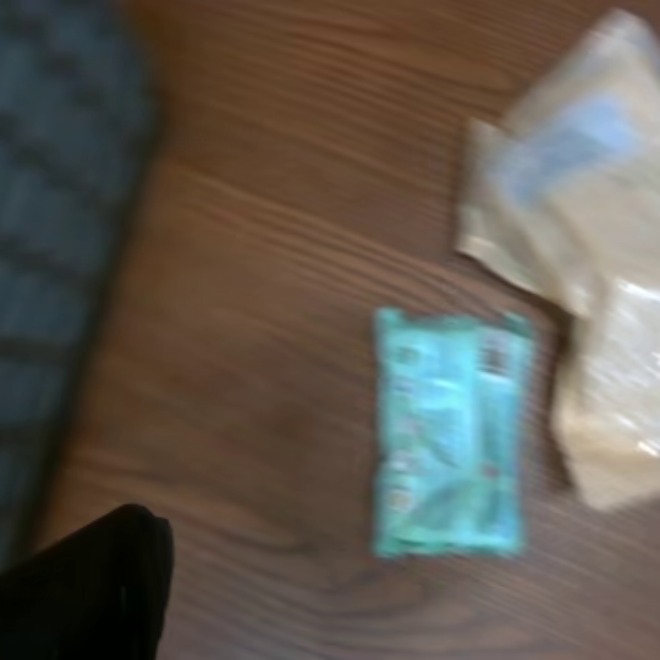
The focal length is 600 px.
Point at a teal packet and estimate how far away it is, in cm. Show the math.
Pixel: (455, 360)
Edge pixels: (451, 553), (453, 318)
Size in pixels = √((453 - 451)² + (553 - 318)²) = 235 px
Physical size ≈ 11.7 cm
Depth = focal length × physical size / size in pixels = 600 × 11.7 / 235 = 29.9 cm
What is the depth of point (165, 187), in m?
0.341
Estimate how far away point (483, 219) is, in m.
0.307
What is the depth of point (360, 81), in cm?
34.8
